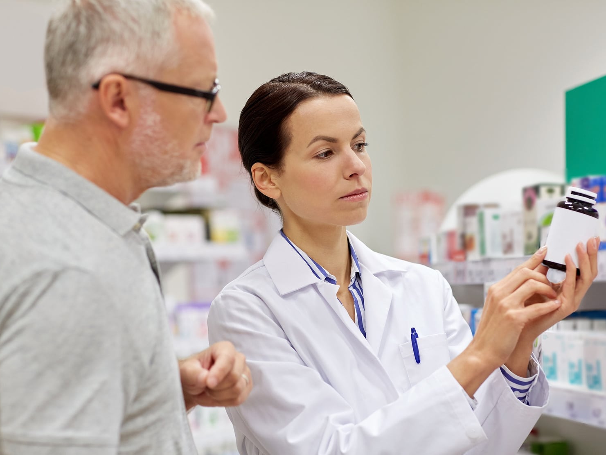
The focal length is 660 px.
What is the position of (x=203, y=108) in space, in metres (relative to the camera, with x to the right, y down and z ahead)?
(-0.18, -0.22, 1.22)

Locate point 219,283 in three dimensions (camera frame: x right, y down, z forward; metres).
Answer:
(-0.72, 0.48, 5.63)

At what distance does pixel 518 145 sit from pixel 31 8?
381 cm

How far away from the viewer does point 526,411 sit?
66.1 inches

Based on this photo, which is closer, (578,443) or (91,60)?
(91,60)

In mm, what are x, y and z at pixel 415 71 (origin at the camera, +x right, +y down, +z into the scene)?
(1157, -1612, 6749)

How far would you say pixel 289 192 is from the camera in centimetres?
185

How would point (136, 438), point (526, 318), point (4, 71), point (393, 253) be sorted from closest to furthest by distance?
point (136, 438), point (526, 318), point (4, 71), point (393, 253)

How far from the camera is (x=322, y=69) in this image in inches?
254

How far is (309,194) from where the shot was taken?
5.89ft

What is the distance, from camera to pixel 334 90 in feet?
6.11

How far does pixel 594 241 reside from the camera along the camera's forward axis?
1521 mm

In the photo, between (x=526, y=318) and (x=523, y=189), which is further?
(x=523, y=189)

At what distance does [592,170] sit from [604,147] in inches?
4.1

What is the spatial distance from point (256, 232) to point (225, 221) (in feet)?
3.21

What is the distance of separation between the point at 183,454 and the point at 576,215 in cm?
101

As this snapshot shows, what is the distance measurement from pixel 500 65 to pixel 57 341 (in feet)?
17.5

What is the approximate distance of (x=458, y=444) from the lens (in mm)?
1525

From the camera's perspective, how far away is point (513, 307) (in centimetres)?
151

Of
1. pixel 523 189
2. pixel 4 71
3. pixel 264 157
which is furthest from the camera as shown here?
pixel 4 71

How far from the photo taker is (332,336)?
1749 millimetres

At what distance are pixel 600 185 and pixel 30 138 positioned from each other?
10.7ft

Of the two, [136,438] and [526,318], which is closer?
[136,438]
